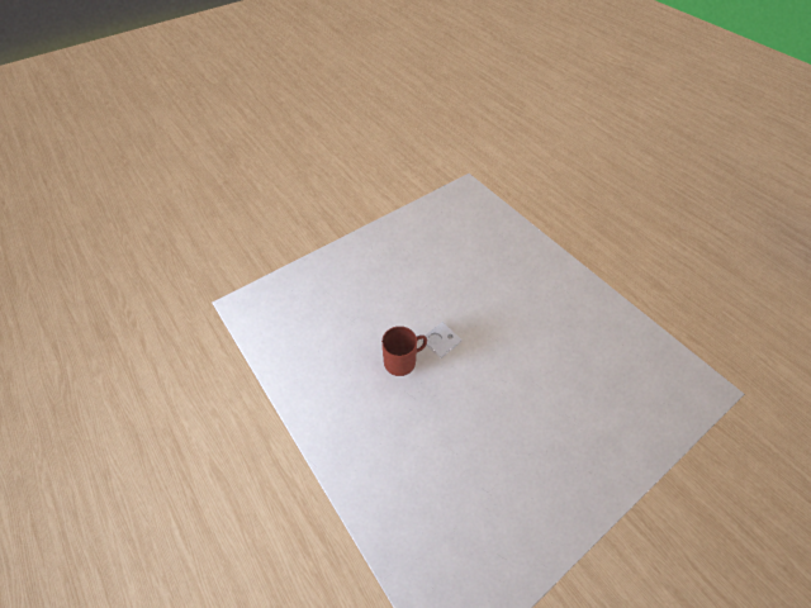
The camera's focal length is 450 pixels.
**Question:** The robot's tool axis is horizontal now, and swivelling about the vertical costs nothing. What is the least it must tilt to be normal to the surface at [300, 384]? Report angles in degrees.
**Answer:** around 90°

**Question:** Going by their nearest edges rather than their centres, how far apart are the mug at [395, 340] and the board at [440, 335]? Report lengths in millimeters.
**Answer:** around 25 mm

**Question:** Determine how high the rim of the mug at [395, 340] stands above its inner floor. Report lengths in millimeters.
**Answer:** around 97 mm

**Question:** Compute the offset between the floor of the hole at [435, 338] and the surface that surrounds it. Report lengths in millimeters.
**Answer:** around 9 mm

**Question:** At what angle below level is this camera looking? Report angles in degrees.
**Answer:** around 55°

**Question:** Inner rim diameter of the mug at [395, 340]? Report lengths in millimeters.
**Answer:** around 76 mm

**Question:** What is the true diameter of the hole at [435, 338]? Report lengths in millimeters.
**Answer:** around 36 mm

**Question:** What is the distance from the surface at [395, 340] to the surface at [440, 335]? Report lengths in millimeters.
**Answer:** around 122 mm

